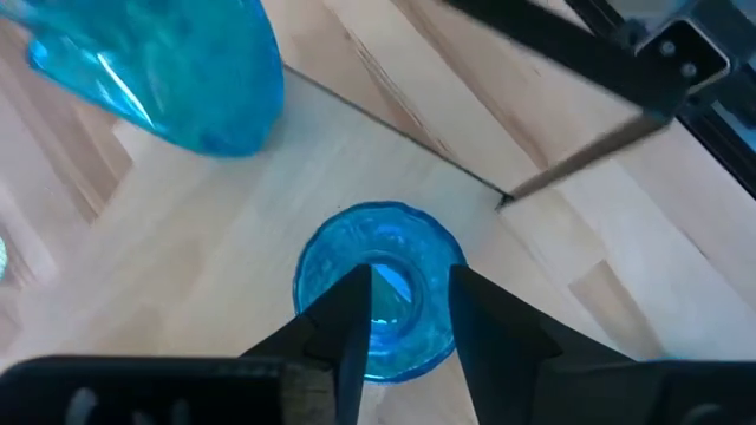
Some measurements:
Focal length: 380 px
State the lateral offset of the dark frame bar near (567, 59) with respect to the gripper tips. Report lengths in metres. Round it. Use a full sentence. The left/right displacement of the dark frame bar near (567, 59) relative to the tool tip is 0.03m to the right.
